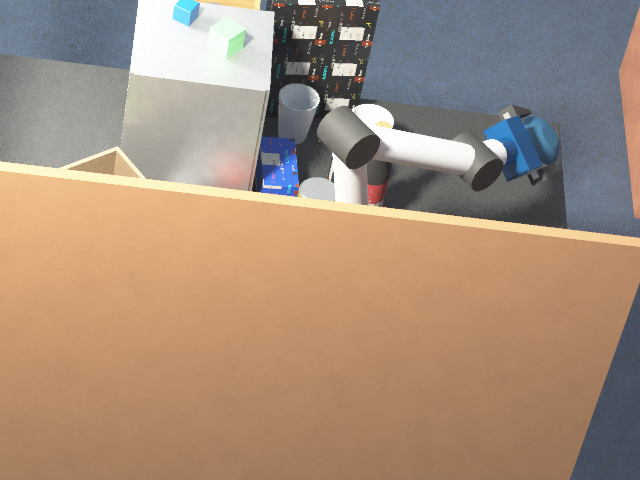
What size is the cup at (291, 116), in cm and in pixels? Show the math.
True size ≈ 10.2 cm
Edges: (284, 137), (303, 85)
Apparent size = √((303 − 284)² + (137 − 85)²) = 55 px
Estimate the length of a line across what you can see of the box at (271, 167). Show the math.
True size ≈ 7.3 cm
Edges: (256, 167), (296, 167)
Apparent size = 296 − 256 = 40 px
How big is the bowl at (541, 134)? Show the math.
True size ≈ 9.0 cm
Edges: (533, 116), (555, 161)
Apparent size = √((555 − 533)² + (161 − 116)²) = 50 px
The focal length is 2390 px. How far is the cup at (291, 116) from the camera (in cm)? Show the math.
Distance = focal length × true size ÷ apparent size = 2390 × 10.2 ÷ 55 = 443.2 cm
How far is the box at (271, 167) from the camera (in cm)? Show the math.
Distance = focal length × true size ÷ apparent size = 2390 × 7.3 ÷ 40 = 436.2 cm
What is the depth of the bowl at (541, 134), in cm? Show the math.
Distance = focal length × true size ÷ apparent size = 2390 × 9.0 ÷ 50 = 430.2 cm
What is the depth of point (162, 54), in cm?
410.8
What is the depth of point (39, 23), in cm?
600.5
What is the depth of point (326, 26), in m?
4.36
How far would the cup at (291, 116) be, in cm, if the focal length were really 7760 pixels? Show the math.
Distance = focal length × true size ÷ apparent size = 7760 × 10.2 ÷ 55 = 1439.1 cm
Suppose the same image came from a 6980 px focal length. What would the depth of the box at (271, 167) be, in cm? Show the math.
Distance = focal length × true size ÷ apparent size = 6980 × 7.3 ÷ 40 = 1273.8 cm
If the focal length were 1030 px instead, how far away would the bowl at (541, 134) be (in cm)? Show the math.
Distance = focal length × true size ÷ apparent size = 1030 × 9.0 ÷ 50 = 185.4 cm
